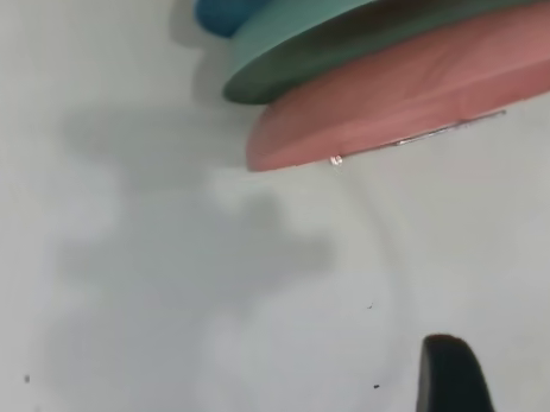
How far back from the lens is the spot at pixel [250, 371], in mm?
approximately 451 millimeters
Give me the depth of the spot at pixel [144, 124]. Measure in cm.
approximately 43.9 centimeters
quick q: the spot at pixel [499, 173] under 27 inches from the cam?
yes
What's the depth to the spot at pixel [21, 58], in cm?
approximately 43.1 centimeters
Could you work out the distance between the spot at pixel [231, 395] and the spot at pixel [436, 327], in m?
approximately 0.137 meters
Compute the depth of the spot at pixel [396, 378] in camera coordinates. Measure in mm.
approximately 459 millimeters
